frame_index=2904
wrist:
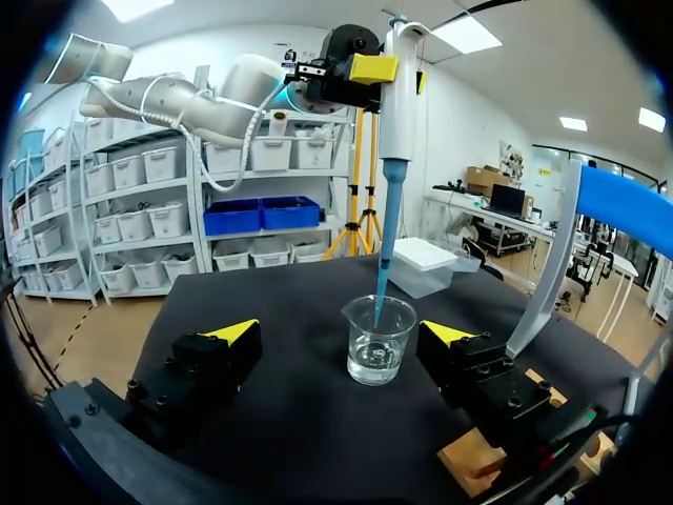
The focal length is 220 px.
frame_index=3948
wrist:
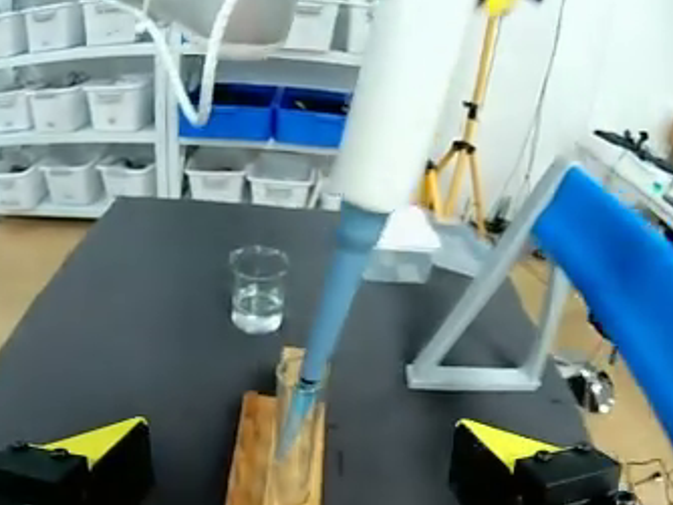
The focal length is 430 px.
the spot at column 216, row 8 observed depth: 30.6 centimeters.
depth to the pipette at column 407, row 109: 10.9 centimeters.
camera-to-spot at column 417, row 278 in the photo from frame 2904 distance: 35.3 centimeters.
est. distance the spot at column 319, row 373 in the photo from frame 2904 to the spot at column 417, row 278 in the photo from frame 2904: 22.2 centimeters.
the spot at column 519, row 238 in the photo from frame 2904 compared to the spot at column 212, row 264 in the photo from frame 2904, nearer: The spot at column 212, row 264 in the photo from frame 2904.
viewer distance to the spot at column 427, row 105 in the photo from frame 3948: 10.9 centimeters.
